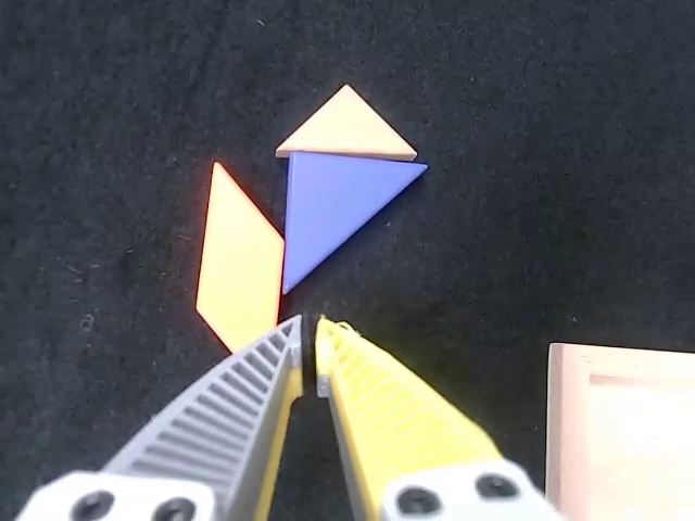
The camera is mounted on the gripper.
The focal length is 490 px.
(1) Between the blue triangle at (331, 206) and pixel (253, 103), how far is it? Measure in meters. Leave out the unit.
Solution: 0.046
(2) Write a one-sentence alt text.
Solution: A gripper hovers over colorful flat geometric pieces on a black surface, with part of a pale tray at the right.
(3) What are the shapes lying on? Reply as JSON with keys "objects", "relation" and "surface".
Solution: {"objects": "shapes", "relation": "on", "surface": "black surface"}
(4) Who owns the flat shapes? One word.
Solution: Unknown
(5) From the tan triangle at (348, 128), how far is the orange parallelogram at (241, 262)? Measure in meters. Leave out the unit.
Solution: 0.058
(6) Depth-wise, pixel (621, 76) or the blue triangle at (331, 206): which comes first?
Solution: blue triangle at (331, 206)
